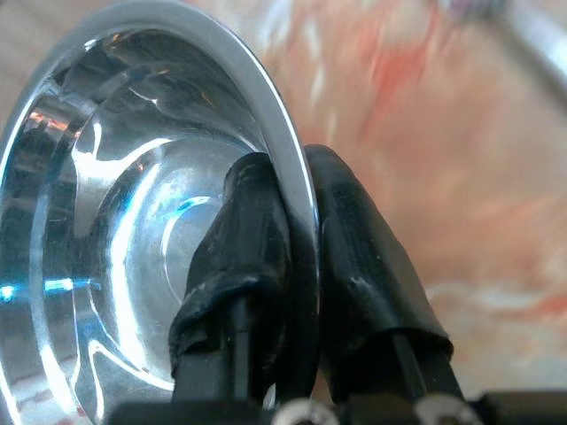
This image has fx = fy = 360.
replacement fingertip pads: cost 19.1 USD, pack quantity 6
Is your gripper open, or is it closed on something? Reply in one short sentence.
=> My gripper is closed on the rim of a shiny metal bowl.
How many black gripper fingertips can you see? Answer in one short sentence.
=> I can see two black gripper fingertips.
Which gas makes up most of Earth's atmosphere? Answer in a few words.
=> Nitrogen
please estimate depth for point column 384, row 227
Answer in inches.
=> approx. 2.4 in
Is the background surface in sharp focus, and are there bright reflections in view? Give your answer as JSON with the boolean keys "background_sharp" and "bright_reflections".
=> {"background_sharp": false, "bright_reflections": true}
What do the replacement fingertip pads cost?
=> 19.1 USD
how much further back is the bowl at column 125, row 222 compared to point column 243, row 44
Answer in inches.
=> approx. 3.1 in
